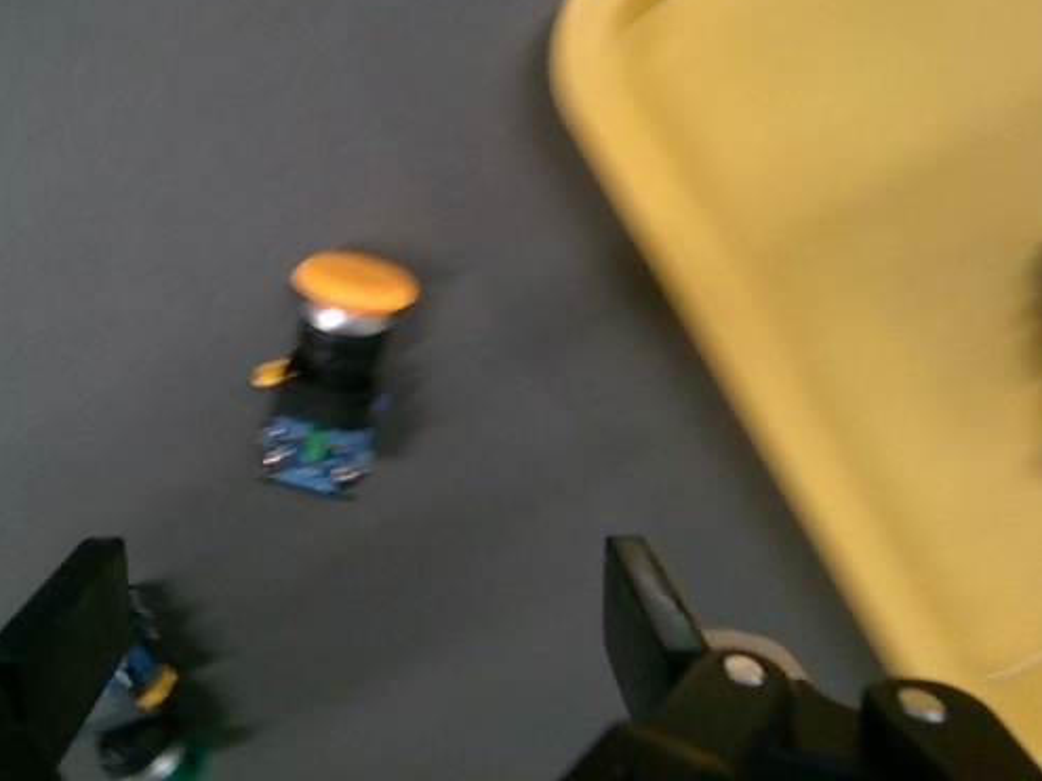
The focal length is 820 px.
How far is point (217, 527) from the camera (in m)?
0.309
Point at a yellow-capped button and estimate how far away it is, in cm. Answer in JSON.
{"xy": [352, 281], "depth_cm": 26.2}
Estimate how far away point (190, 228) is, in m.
0.283
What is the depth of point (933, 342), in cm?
28.2
